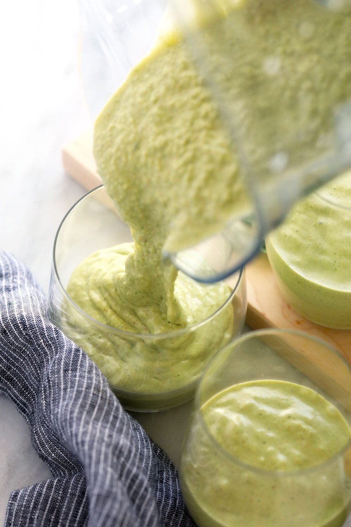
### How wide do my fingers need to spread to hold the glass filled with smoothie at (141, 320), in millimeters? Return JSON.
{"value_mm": 90}

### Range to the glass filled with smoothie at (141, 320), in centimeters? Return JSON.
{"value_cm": 40.6}

